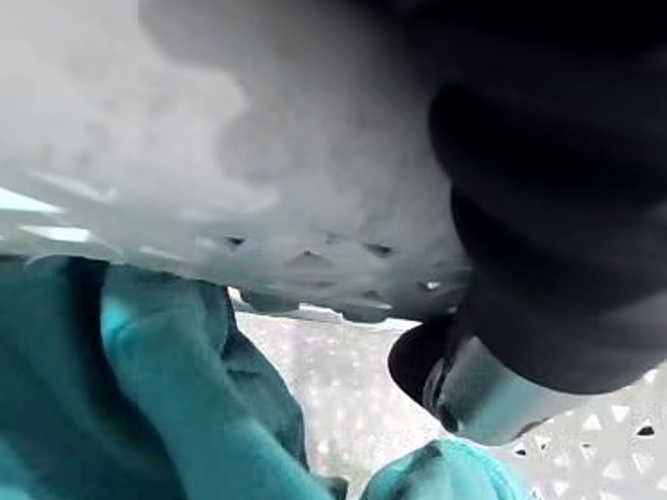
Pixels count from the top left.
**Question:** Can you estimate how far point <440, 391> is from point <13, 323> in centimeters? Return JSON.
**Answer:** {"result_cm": 7.5}

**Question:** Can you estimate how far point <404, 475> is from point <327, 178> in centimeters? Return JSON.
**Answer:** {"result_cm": 6.2}

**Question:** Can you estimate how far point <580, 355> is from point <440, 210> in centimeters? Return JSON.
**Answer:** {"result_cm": 2.8}

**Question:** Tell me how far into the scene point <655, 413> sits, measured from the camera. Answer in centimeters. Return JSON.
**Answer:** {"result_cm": 15.4}

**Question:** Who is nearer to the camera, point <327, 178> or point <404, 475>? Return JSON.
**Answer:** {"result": "point <327, 178>"}

